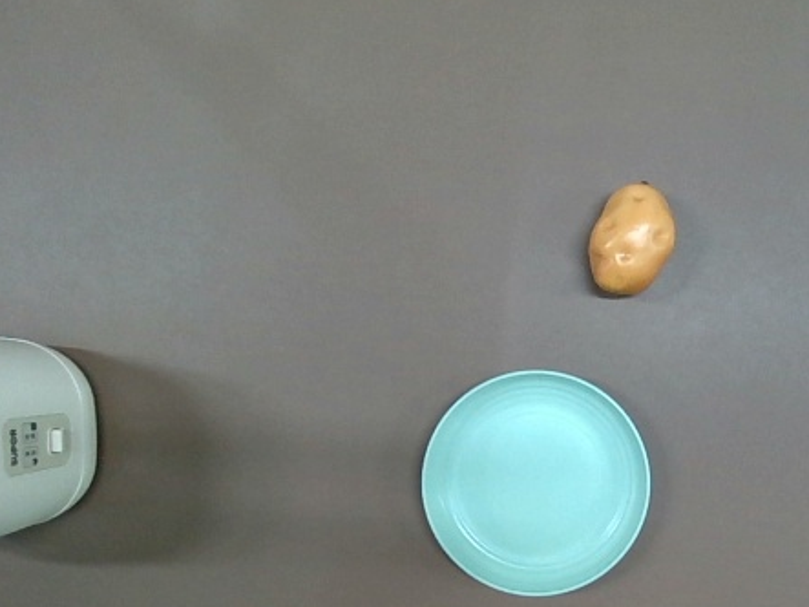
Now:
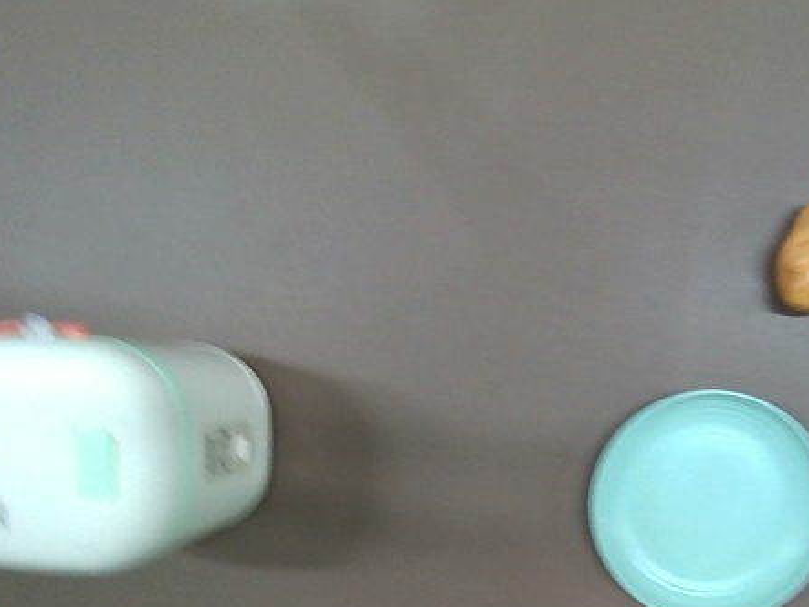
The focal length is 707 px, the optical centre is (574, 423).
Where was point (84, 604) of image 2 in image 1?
out of view
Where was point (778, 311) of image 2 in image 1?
[595, 294]
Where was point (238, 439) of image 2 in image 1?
[52, 432]
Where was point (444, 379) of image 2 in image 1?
[274, 367]
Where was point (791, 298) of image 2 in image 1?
[602, 281]
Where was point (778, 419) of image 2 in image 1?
[598, 397]
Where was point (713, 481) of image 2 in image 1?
[539, 458]
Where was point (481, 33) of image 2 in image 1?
[297, 24]
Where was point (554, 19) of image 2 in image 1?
[369, 12]
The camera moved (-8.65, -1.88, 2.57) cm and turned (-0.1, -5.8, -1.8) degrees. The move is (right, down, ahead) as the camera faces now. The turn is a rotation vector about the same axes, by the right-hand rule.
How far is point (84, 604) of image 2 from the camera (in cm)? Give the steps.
In image 1: out of view, so can't triangulate
Depth by eye ≈ 67.2 cm
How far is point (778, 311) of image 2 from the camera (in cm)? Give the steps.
In image 1: (595, 294)
Lens distortion: small
Corrected for the turn = (595, 294) rotated by (0.1, 5.8, 1.8) degrees = (671, 293)
Parallax in x = 671 − 778 = -107 px
Pixels from centre = 671 − 574 = 97 px
Depth = (focal length × move right − pixels from centre × move ahead) ÷ parallax = (707 × (-8.65) − 97 × 2.57) ÷ (-107) = (-6115.55 − 249.29) ÷ (-107) = -6364.84 ÷ (-107) = 59.5 cm
